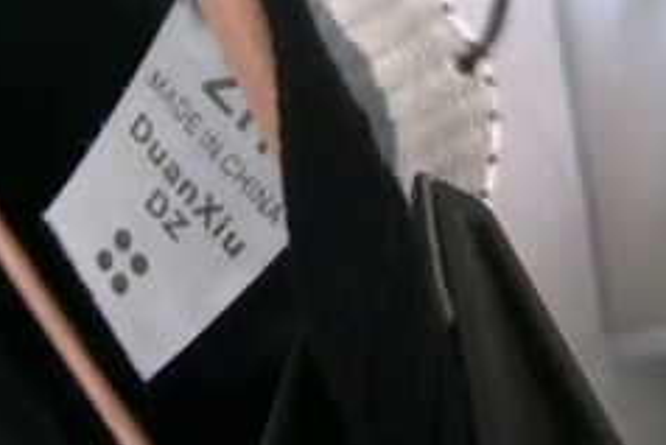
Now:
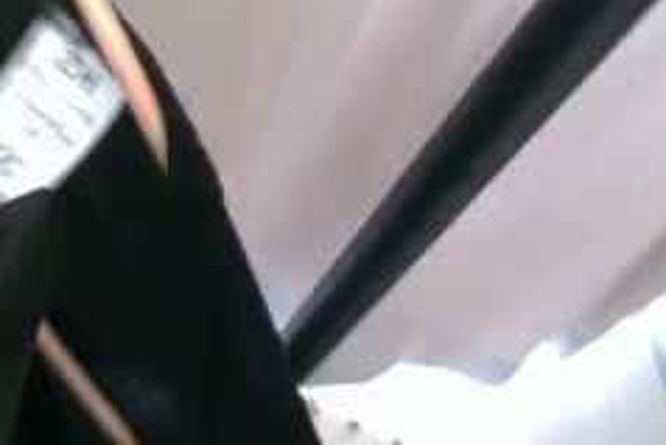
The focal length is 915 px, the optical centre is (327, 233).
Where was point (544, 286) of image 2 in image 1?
out of view
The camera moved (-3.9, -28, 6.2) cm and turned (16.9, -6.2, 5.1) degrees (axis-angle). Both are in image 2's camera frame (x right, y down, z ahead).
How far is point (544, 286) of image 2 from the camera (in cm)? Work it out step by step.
Match in image 1: out of view, so can't triangulate
Estimated depth: about 107.4 cm
